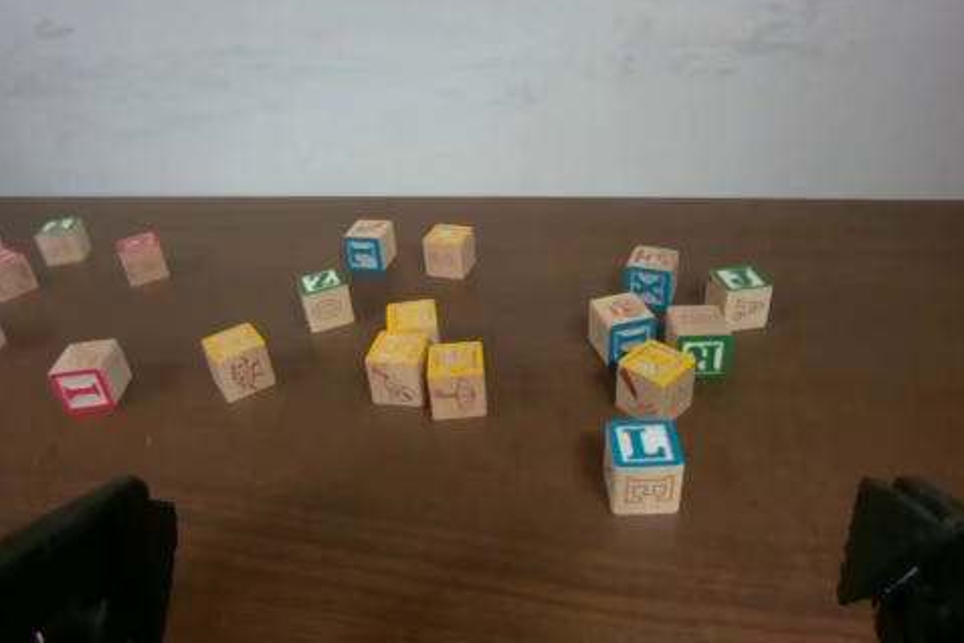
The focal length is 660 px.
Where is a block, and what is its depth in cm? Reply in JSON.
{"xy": [641, 443], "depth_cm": 29.8}
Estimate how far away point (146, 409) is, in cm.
39.2
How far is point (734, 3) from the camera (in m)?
0.519
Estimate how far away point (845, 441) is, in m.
0.332
